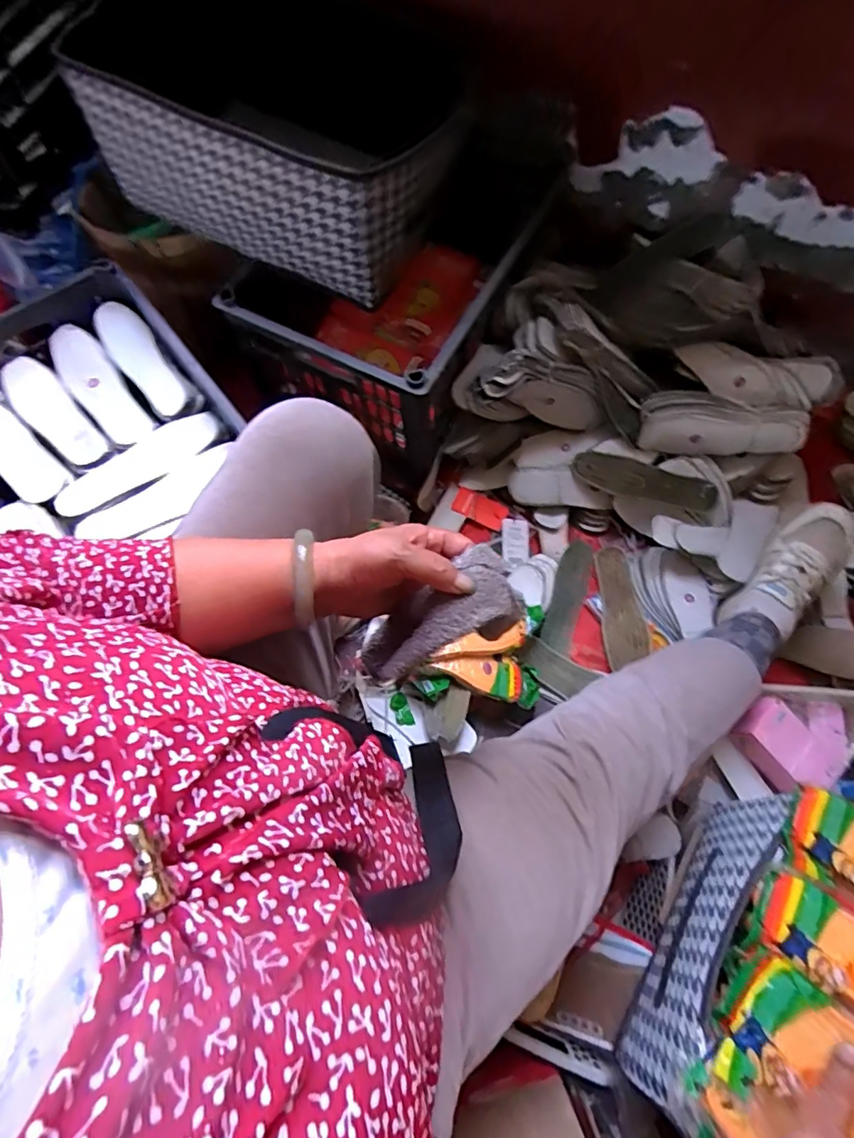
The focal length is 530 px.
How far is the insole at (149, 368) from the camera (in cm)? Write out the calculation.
Opposite edges: (101, 304), (181, 412)
Actual size ≈ 19.3 cm
Size in pixels = √((181 − 101)² + (412 − 304)²) = 134 px
Distance from the camera = focal length × actual size ÷ size in pixels = 530 × 19.3 ÷ 134 = 76.3 cm
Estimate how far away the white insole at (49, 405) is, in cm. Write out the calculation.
Opposite edges: (9, 362), (92, 466)
Actual size ≈ 19.1 cm
Size in pixels = √((92 − 9)² + (466 − 362)²) = 133 px
Distance from the camera = focal length × actual size ÷ size in pixels = 530 × 19.1 ÷ 133 = 76.1 cm
